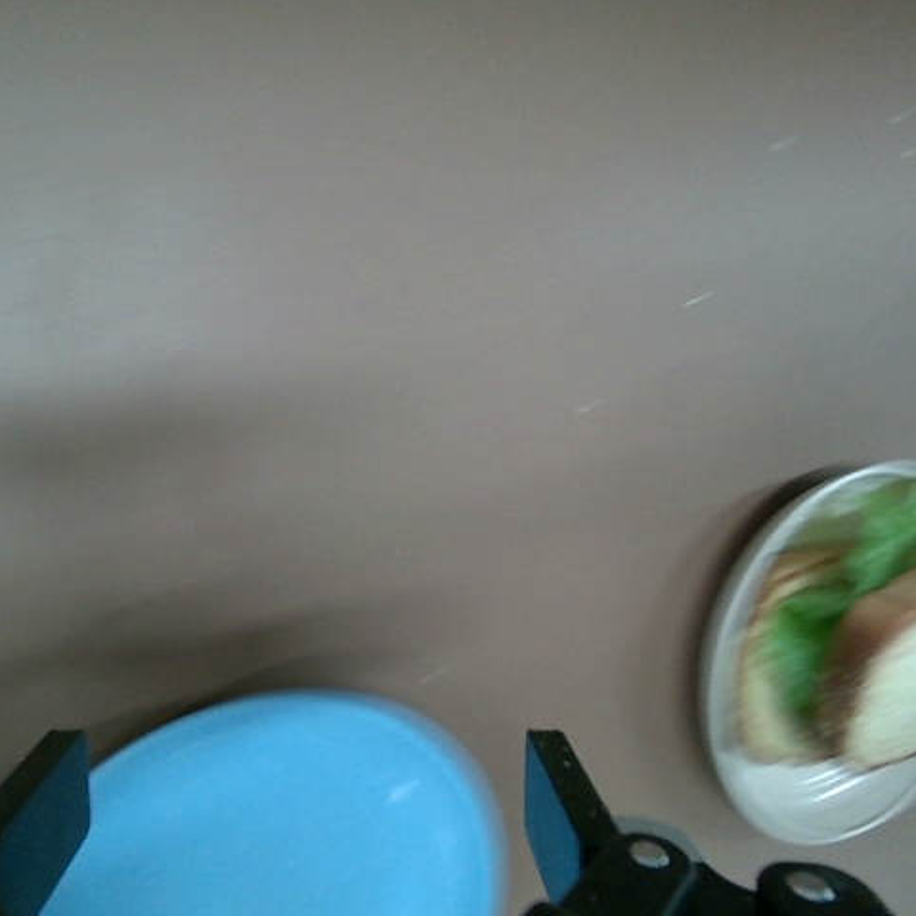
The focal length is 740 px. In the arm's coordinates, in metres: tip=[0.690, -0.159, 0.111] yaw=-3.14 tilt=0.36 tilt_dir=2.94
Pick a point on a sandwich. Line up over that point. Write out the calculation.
Sandwich: pixel (905, 668)
Where the gripper would land: (214, 583)
Offset right in the picture ≈ 0.294 m
Offset up in the picture ≈ -0.058 m
Picture right, in the arm's axes = (cos(yaw), sin(yaw)) = (cos(-3.14), sin(-3.14)) = (-1.000, -0.002)
Picture up, in the arm's axes = (-sin(yaw), cos(yaw)) = (0.002, -1.000)
Move = offset right · picture right + offset up · picture up = 0.294 · (-1.000, -0.002) + (-0.058) · (0.002, -1.000) = (-0.294, 0.057) m
Goal = tip + move = (0.690, -0.159) + (-0.294, 0.057) = (0.396, -0.102) m
Distance to move = √((-0.294)² + 0.057²) = 0.299 m
Lined up before moving (within 0.02 m)? 0.299 ≥ 0.02, so no
